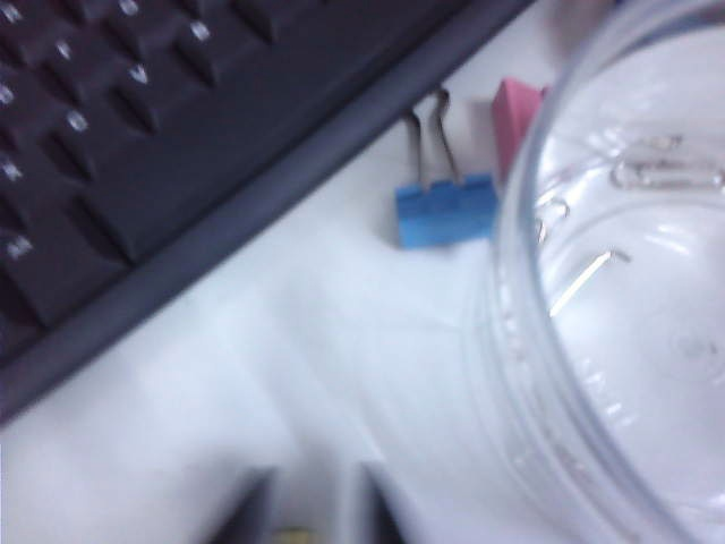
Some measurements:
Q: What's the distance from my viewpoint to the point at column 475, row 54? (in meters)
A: Around 0.151 m.
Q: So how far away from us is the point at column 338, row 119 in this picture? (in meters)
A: That's 0.132 m.
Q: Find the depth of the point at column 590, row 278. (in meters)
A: I'd estimate 0.127 m.
